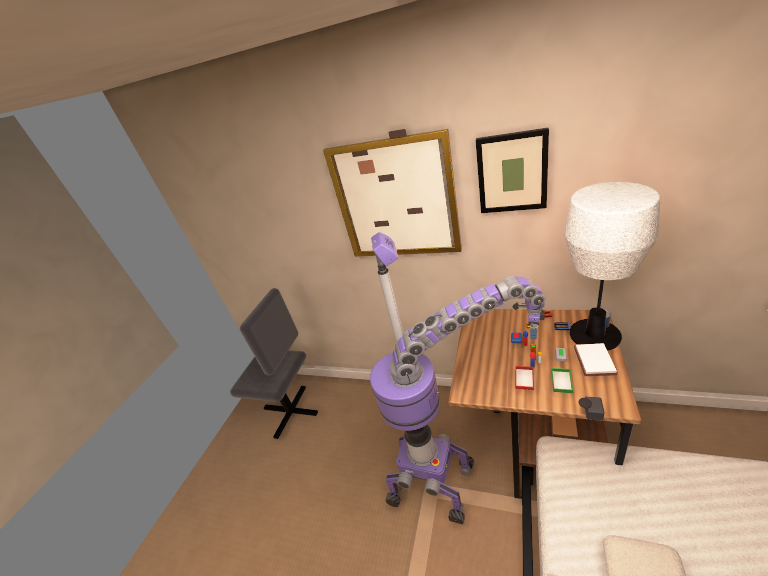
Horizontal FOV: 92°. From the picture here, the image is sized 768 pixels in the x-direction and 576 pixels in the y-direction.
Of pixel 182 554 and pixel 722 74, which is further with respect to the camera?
pixel 182 554

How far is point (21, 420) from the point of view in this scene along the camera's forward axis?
3162 mm

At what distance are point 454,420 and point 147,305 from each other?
3.606 m

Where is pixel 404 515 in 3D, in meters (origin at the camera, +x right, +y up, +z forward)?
(0.135, -1.499, 2.451)

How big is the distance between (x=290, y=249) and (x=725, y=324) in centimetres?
288.5

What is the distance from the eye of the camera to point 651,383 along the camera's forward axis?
266.0 centimetres

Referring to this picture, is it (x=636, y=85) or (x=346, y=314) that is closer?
(x=636, y=85)

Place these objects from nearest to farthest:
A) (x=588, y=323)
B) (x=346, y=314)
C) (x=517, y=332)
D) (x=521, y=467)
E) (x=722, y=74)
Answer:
(x=722, y=74), (x=588, y=323), (x=517, y=332), (x=521, y=467), (x=346, y=314)

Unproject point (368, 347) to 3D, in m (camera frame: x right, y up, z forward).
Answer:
(-0.136, -0.523, 3.268)

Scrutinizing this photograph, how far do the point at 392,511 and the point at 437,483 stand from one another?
479 mm

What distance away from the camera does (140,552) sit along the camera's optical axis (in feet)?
8.621

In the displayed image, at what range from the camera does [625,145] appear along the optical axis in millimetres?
1837

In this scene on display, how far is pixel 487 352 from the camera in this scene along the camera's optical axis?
2.184m

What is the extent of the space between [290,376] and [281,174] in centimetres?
152.1

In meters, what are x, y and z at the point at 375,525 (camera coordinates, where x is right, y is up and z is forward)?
(-0.056, -1.558, 2.439)

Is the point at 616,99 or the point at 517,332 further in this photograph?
the point at 517,332

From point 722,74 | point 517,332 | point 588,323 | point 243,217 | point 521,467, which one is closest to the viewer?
point 722,74

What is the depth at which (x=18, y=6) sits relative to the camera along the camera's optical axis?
0.336 m

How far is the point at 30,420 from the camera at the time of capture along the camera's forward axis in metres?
3.220

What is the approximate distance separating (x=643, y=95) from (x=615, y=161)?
304 mm

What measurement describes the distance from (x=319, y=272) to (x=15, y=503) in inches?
127.33

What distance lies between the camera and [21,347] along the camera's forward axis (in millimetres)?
3168

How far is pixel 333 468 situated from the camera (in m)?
2.833
